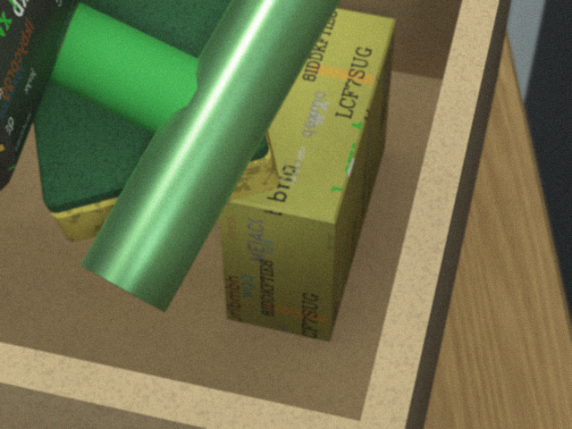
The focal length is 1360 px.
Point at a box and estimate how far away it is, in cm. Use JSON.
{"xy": [317, 187], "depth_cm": 41.6}
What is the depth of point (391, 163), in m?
0.511
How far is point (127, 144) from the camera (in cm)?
39.9
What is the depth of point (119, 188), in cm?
39.3
